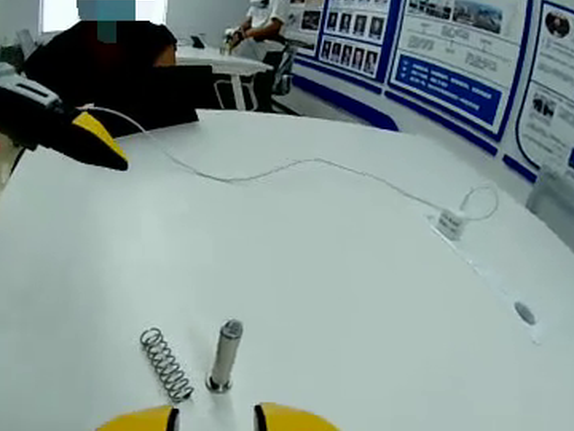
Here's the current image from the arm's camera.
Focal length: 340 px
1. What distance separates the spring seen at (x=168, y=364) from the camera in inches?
approx. 7.1 in
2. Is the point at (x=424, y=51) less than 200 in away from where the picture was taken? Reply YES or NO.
YES
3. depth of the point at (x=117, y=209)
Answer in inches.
approx. 12.7 in
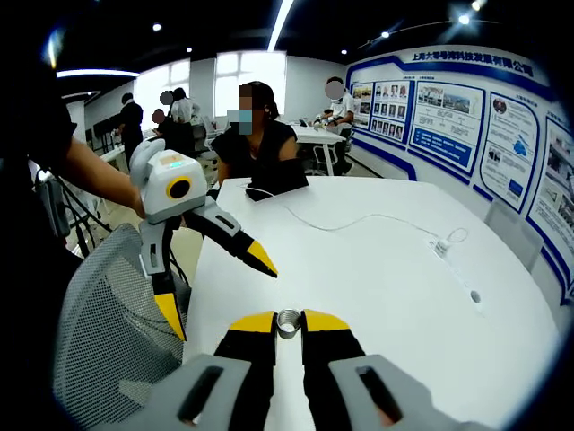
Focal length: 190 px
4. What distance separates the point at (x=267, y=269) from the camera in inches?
approx. 8.4 in
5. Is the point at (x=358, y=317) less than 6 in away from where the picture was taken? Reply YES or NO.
NO
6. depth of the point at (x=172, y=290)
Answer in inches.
approx. 6.0 in
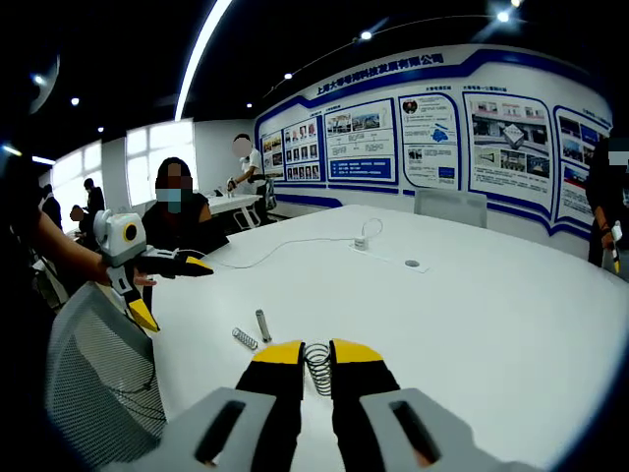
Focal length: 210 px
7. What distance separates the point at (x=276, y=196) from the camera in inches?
approx. 172.5 in
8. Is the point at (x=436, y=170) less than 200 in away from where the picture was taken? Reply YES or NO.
YES
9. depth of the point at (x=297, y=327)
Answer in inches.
approx. 12.8 in
